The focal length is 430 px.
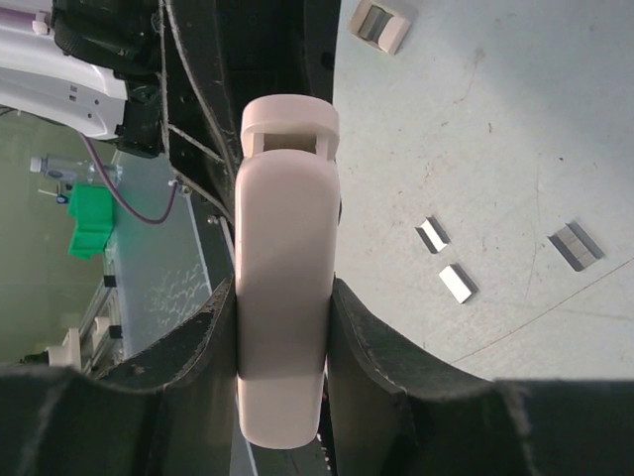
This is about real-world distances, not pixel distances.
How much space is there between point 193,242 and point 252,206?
1.812 ft

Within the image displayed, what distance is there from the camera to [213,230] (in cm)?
59.0

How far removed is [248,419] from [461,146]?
25.6cm

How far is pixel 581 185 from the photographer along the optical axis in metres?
0.259

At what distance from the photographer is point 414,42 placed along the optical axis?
35.9cm

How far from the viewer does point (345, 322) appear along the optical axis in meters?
0.101

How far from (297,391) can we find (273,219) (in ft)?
0.182

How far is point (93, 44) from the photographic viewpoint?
0.915ft

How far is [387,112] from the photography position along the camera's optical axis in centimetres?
37.5

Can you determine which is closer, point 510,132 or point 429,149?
point 510,132

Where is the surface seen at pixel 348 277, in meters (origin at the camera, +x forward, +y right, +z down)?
(0.395, 0.028, 0.036)

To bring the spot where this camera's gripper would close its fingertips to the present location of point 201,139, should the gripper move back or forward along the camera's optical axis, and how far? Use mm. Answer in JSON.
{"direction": "forward", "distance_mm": 57}

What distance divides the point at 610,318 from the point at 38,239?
170.0cm

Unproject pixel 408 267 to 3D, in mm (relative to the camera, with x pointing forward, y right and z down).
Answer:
(346, 72, 23)

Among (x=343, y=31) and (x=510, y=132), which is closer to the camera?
(x=510, y=132)

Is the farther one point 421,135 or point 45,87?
point 45,87

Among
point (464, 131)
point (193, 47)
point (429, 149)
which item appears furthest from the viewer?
point (429, 149)

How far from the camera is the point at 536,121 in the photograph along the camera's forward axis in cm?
28.1

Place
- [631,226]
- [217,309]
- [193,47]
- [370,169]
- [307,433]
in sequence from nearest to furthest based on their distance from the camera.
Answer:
[217,309], [307,433], [193,47], [631,226], [370,169]

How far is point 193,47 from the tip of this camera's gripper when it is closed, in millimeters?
109

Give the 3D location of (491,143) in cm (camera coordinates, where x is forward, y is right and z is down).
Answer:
(30.2, 12.0, -6.5)

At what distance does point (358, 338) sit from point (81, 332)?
1153 mm

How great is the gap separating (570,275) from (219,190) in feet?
0.683

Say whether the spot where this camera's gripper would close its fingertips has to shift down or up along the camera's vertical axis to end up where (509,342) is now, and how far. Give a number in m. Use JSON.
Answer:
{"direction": "down", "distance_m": 0.050}

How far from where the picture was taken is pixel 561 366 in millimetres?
259

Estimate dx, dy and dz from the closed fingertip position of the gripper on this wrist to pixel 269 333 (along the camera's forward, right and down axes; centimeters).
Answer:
(-2.6, -0.2, 1.1)

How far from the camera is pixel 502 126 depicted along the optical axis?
297mm
